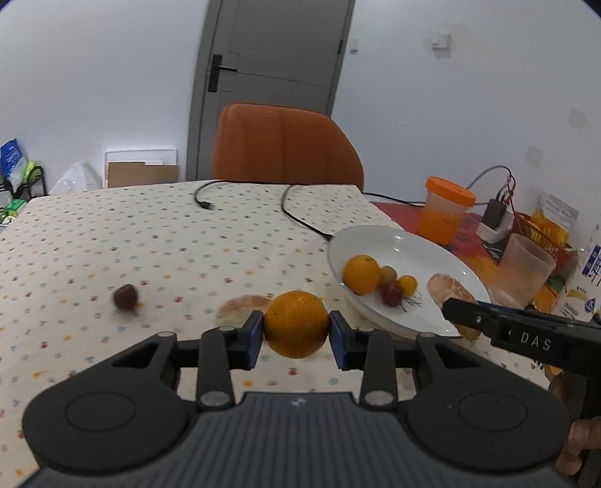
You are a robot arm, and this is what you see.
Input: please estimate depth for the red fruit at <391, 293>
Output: Approx. 275 mm
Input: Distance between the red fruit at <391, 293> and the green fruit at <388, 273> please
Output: Approx. 25 mm
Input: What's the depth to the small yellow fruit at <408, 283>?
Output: Approx. 286 mm
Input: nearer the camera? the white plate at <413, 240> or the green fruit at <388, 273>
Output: The green fruit
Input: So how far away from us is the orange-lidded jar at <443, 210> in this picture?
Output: Approx. 441 mm
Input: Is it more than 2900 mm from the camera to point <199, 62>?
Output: Nope
